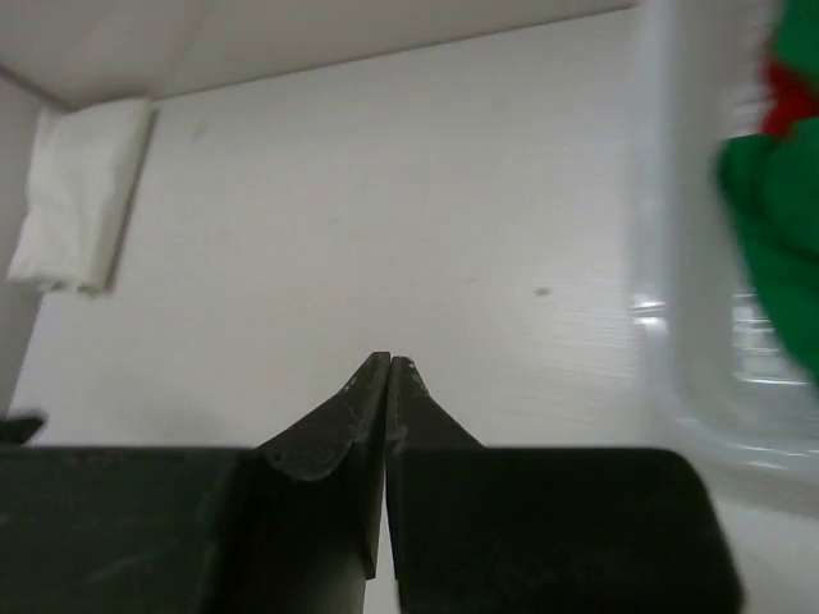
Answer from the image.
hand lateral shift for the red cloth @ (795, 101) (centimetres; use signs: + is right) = +20.6
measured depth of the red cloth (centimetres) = 25.9
